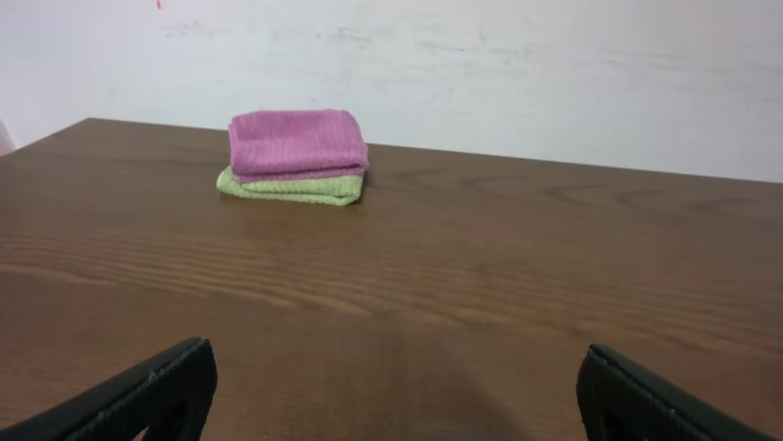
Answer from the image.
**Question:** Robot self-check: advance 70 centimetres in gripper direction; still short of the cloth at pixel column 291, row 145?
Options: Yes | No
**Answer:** No

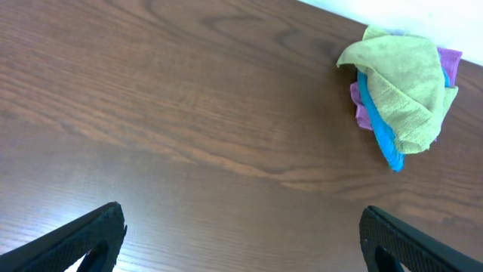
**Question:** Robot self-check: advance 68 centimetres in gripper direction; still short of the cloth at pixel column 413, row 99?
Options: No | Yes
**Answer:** No

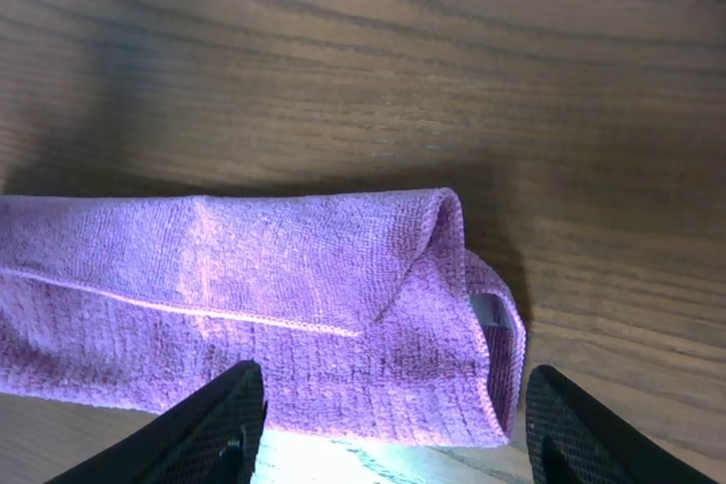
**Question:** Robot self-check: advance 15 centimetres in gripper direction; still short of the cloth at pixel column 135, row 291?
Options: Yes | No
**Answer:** No

